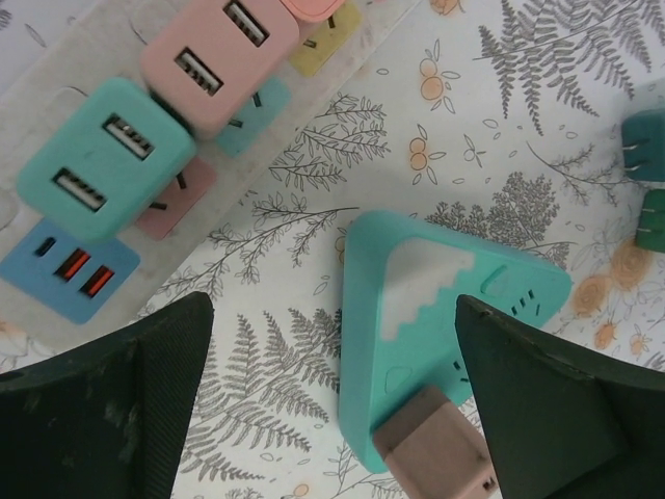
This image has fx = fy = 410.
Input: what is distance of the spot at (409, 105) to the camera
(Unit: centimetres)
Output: 20.5 centimeters
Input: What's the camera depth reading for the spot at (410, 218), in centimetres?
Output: 19.7 centimeters
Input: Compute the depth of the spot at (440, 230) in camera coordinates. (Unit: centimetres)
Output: 19.1 centimeters
